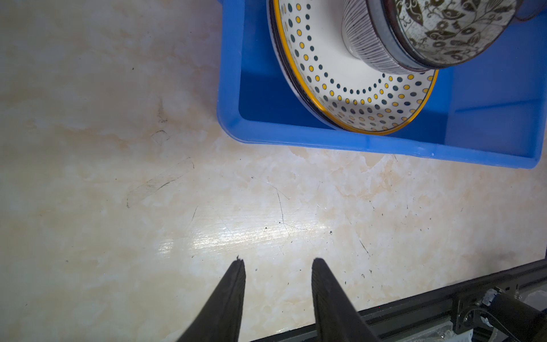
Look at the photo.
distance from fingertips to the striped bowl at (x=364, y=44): 0.170 metres
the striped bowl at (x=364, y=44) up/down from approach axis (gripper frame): 0.099 metres up
